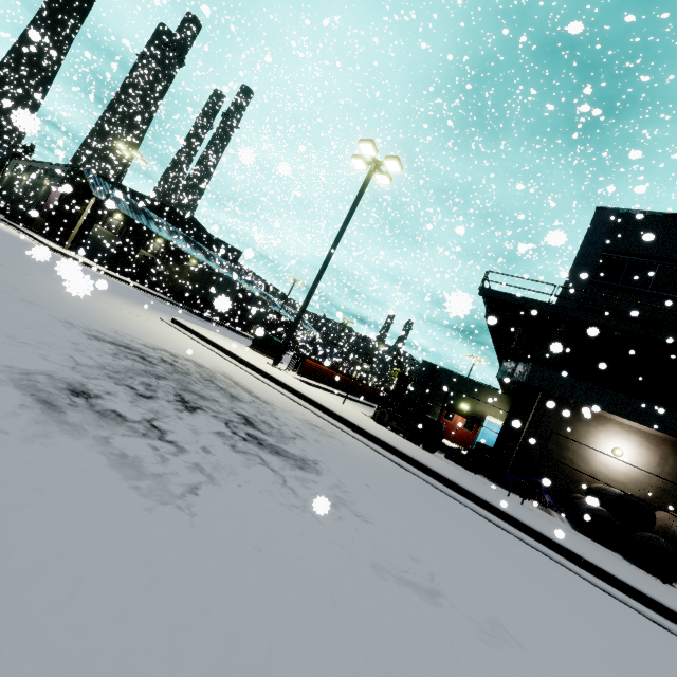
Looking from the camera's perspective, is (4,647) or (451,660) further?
(451,660)

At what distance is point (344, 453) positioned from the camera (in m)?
6.20

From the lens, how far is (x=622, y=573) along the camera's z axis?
20.3 feet

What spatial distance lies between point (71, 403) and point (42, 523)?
169 centimetres

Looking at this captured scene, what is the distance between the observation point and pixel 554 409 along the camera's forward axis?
53.8ft

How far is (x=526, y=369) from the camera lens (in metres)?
16.5

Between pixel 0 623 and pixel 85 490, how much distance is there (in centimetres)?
93

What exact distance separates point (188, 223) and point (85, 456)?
46955 millimetres

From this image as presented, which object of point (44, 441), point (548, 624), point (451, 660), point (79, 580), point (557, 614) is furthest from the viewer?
point (557, 614)

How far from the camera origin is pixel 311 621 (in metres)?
1.89

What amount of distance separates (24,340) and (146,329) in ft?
18.3

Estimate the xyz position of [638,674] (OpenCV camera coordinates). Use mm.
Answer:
(2820, 3159, 3184)

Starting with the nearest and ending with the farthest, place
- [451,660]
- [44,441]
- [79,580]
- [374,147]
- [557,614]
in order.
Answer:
[79,580]
[451,660]
[44,441]
[557,614]
[374,147]

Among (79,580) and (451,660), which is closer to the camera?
(79,580)

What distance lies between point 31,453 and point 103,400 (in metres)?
1.36

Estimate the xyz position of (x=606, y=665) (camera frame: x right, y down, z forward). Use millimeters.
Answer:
(2409, 2941, 3041)

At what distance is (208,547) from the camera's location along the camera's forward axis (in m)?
2.10

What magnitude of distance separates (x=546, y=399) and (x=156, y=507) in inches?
731

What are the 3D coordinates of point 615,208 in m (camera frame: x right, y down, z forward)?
(14.42, -6.75, 17.64)

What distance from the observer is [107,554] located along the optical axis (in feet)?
5.53

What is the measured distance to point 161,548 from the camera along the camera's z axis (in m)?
1.88

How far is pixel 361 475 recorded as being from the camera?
5301 mm

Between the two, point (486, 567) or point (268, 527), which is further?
point (486, 567)
